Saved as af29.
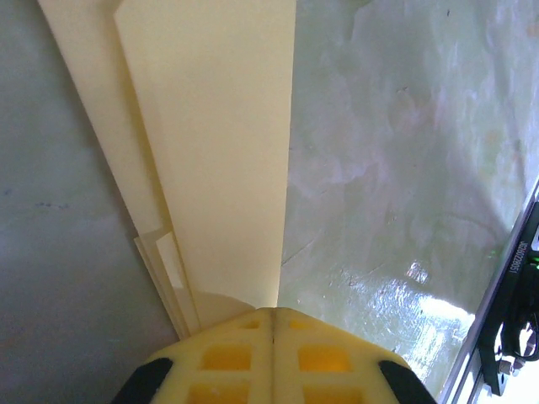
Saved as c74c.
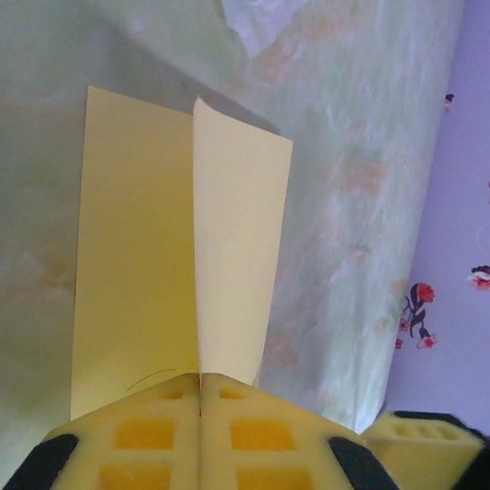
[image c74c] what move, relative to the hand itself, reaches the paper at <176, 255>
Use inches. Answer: left: 0.3, up: 0.4 and forward: 1.4
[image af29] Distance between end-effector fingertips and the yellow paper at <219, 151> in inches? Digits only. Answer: 1.8
